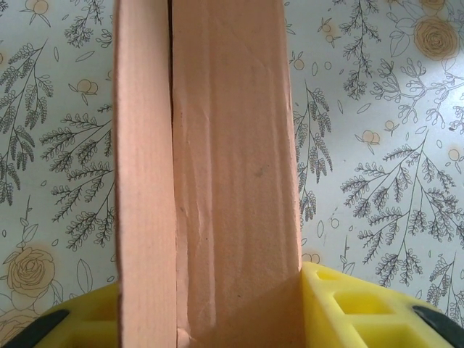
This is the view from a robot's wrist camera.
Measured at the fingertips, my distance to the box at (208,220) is 1.1 in.
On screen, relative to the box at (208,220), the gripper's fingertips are lower.
